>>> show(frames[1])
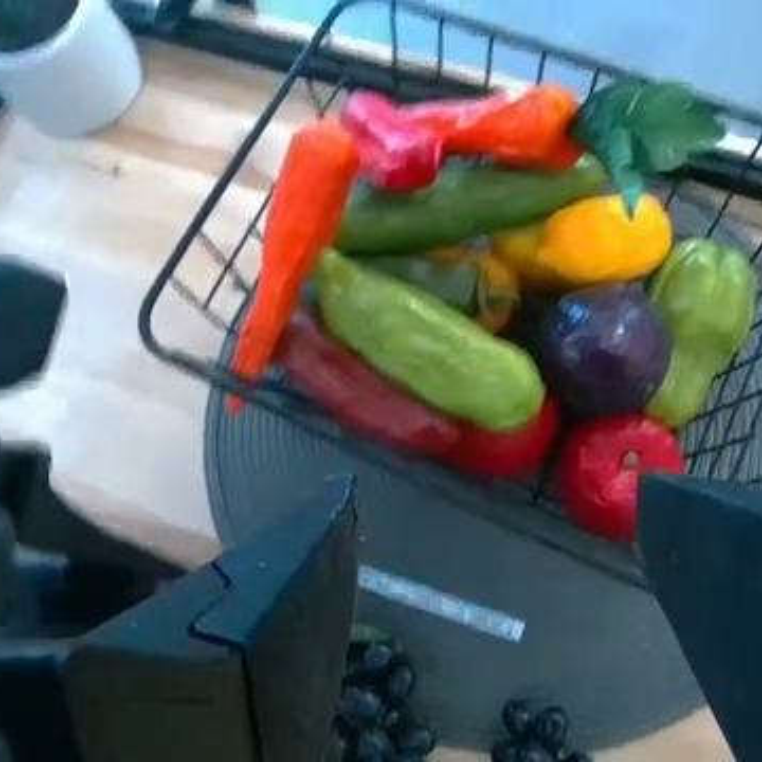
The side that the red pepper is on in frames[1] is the right.
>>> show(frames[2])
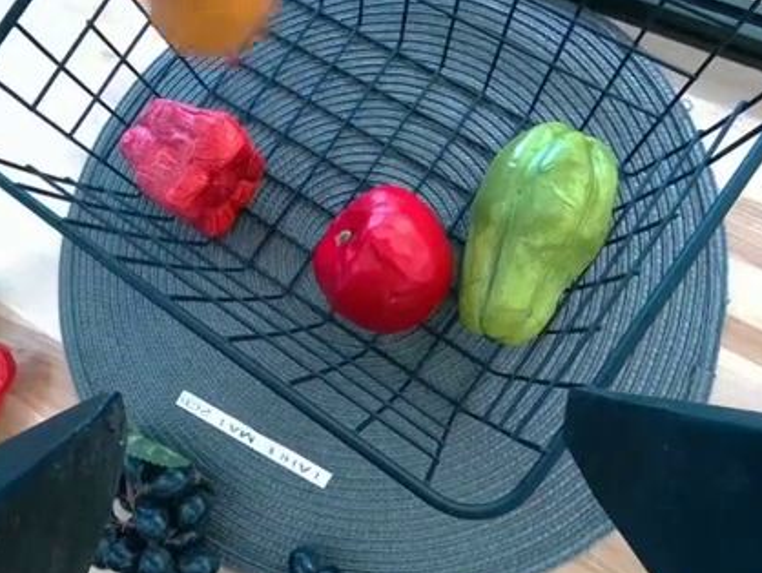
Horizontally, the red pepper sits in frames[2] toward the left.
